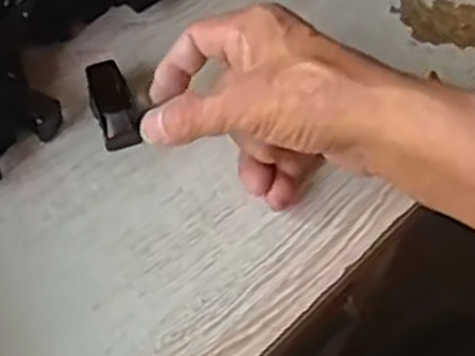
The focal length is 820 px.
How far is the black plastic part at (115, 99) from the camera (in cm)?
46.9
